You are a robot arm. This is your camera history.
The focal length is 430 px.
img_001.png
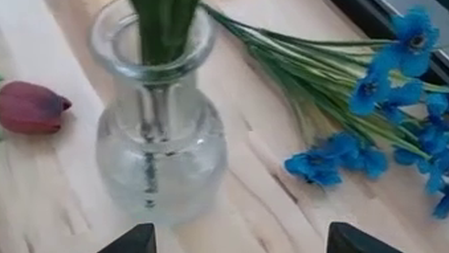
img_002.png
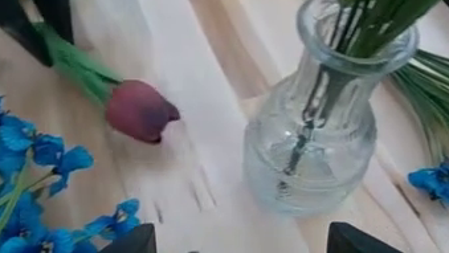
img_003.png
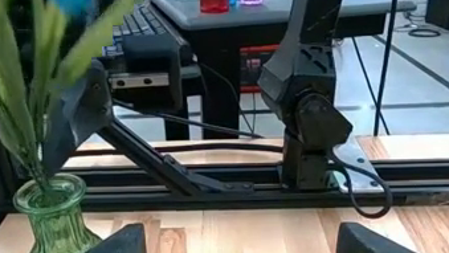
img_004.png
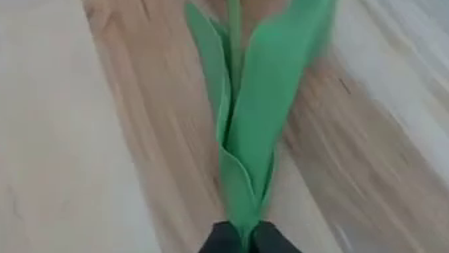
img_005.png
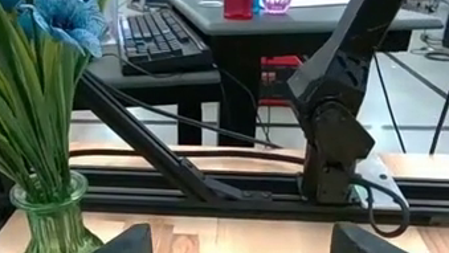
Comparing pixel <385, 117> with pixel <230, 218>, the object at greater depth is pixel <385, 117>.
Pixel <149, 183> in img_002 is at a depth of 28.3 centimetres.
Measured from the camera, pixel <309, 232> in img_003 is 45.9 centimetres away.
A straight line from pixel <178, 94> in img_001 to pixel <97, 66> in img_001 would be 17.7 centimetres long.
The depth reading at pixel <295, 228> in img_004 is 9.8 centimetres.
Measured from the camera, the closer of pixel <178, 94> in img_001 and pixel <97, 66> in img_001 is pixel <178, 94> in img_001.
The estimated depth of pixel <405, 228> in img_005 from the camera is 47.0 centimetres.
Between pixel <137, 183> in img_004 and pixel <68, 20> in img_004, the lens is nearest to pixel <137, 183> in img_004.
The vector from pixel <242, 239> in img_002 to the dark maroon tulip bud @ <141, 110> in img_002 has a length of 10.4 centimetres.
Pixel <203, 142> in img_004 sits 11.3 centimetres from the camera.
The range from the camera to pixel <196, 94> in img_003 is 81.4 centimetres.
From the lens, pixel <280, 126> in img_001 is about 31.9 centimetres away.
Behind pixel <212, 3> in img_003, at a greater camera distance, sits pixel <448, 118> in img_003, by 212.5 centimetres.
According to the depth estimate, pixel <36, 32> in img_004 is 13.7 centimetres from the camera.
